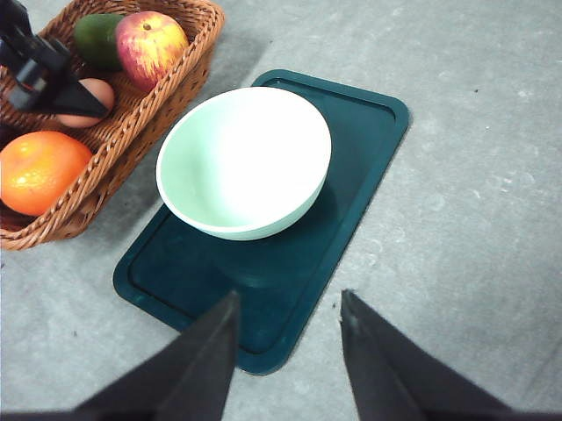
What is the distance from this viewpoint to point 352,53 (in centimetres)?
41.9

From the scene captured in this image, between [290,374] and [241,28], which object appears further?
[241,28]

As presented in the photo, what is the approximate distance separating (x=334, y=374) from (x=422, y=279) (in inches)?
3.69

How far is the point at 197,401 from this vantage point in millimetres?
82

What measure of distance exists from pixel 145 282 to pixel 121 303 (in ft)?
0.079

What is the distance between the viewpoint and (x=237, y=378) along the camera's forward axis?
0.280m

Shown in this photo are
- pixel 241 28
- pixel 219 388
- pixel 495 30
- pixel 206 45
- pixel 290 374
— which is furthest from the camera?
pixel 241 28

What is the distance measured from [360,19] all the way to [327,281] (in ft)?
1.006

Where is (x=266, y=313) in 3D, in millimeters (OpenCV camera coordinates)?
(-16, 78, 296)

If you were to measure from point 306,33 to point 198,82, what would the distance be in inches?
5.30

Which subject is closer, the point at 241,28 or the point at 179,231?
the point at 179,231

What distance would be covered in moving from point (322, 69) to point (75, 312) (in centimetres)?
32.4

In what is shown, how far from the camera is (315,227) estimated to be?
32.4 centimetres

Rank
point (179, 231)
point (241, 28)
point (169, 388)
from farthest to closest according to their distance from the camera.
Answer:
1. point (241, 28)
2. point (179, 231)
3. point (169, 388)

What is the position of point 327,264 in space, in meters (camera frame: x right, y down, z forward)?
(0.030, 0.042, 0.304)

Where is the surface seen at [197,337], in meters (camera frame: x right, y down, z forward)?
(-0.021, 0.030, 0.094)

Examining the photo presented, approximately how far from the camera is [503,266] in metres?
0.287

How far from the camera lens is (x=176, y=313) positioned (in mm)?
304

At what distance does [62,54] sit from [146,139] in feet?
0.312

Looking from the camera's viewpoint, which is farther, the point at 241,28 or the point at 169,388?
the point at 241,28

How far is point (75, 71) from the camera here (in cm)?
44.6

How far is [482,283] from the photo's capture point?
0.284 metres

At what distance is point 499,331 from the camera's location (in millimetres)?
267
